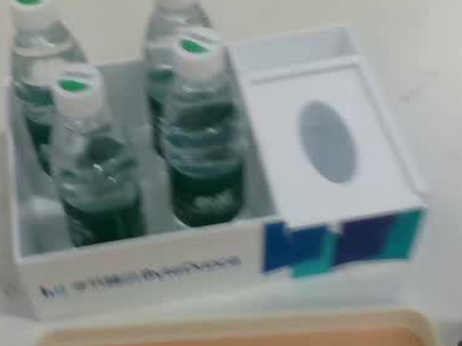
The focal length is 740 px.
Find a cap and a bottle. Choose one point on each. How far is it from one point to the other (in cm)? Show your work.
Cap: pixel (79, 86), depth ≈ 44.9 cm
Bottle: pixel (95, 165), depth ≈ 48.6 cm
Difference across the image ≈ 4.2 cm
Depth difference = 48.6 − 44.9 = 3.7 cm
Straight-line distance = √(difference across the image² + depth difference²) = √(4.2² + 3.7²) = 5.6 cm
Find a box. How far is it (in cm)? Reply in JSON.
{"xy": [333, 187], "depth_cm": 54.8}
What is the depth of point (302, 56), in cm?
64.7
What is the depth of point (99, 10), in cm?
81.0
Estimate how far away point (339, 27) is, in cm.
63.4
